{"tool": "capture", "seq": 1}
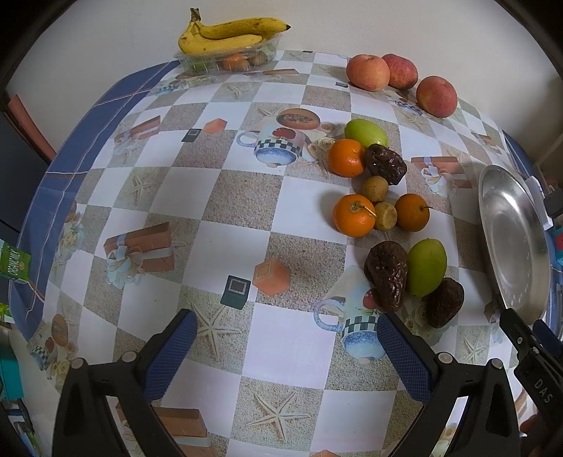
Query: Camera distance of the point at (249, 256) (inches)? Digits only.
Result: 6.9
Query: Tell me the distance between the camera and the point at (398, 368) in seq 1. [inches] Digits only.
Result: 3.1
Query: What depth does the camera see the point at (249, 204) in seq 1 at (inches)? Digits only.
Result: 7.6
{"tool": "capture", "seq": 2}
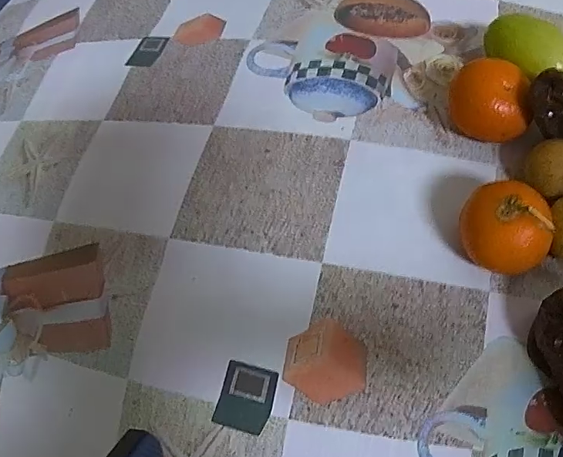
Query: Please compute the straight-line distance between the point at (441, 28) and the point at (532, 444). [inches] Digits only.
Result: 8.3
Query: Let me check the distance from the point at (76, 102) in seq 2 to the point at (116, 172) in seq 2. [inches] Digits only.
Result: 2.6
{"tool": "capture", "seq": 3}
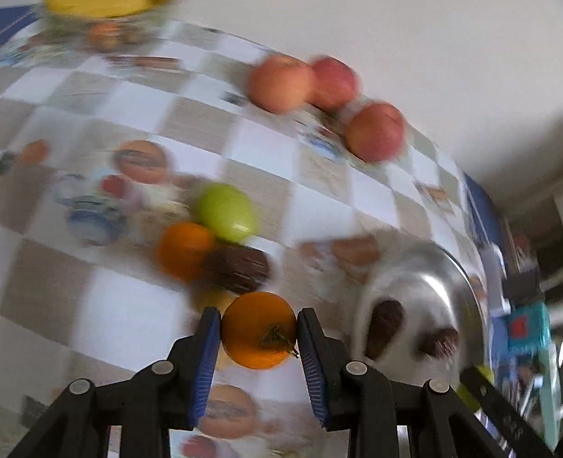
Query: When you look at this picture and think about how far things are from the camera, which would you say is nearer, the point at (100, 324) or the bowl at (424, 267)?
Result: point at (100, 324)
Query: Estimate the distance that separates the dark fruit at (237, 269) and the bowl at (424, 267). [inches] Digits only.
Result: 8.6
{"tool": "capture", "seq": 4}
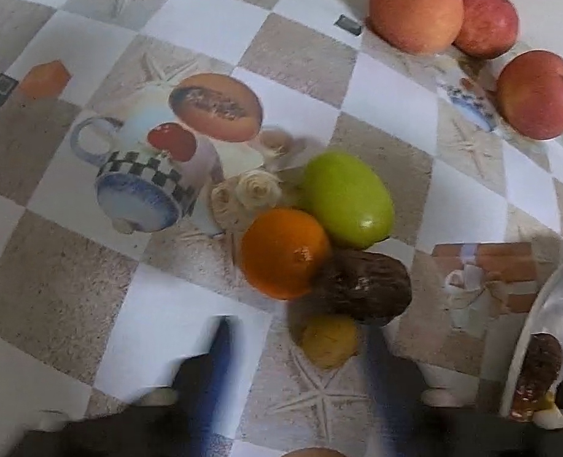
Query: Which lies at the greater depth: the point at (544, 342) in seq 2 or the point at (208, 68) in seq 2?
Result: point at (208, 68) in seq 2
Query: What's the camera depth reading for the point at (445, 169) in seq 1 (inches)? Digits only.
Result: 8.2
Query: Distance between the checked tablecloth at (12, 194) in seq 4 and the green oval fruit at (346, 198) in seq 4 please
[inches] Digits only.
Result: 6.3
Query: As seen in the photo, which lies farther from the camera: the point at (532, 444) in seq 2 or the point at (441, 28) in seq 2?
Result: point at (441, 28) in seq 2
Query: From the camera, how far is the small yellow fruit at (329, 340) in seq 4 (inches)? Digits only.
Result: 6.0
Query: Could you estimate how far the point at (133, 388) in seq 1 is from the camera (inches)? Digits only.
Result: 1.8
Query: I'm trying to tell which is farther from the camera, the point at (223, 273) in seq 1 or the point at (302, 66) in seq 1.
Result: point at (302, 66) in seq 1
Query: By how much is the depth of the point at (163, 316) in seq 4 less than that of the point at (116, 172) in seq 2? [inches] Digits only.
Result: 2.4
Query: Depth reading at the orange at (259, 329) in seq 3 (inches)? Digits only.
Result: 4.2
